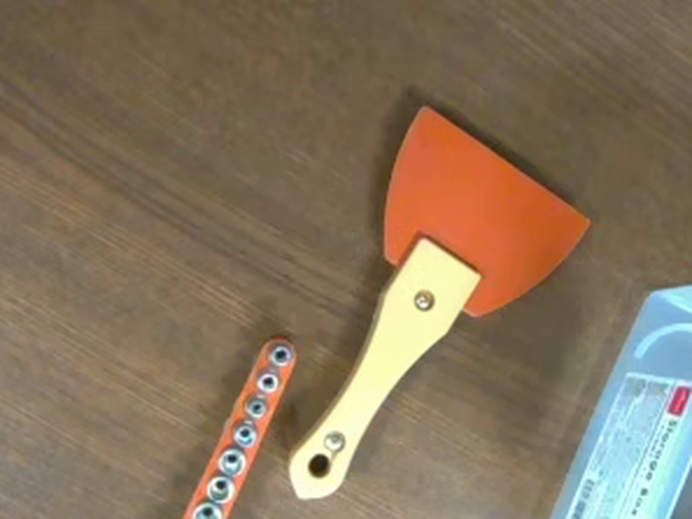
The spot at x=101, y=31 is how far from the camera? The spot at x=101, y=31 appears at a camera distance of 0.351 meters.
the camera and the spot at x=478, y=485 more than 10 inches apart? yes
